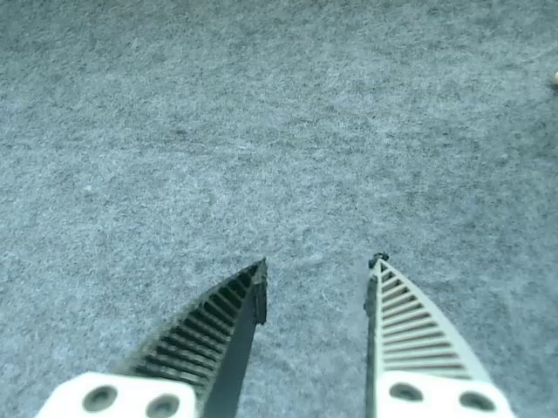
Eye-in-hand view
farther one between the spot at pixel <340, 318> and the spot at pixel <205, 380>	The spot at pixel <340, 318>
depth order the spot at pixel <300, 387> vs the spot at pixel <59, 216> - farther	The spot at pixel <59, 216>
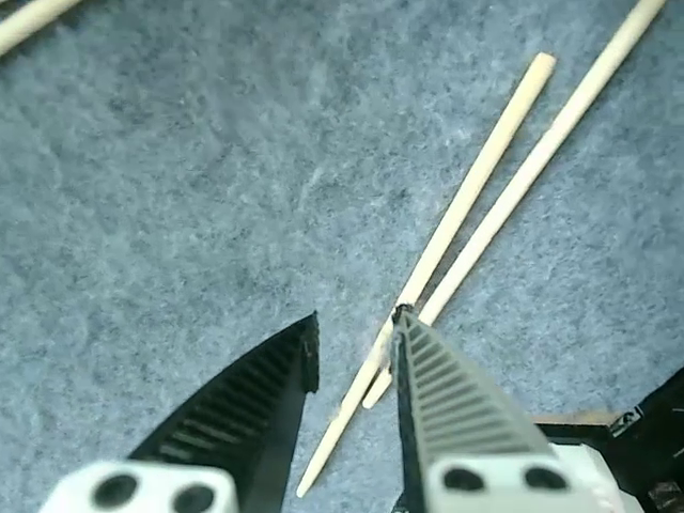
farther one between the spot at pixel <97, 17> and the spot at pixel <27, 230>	The spot at pixel <27, 230>
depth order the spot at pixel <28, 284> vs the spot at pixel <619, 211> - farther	The spot at pixel <28, 284>
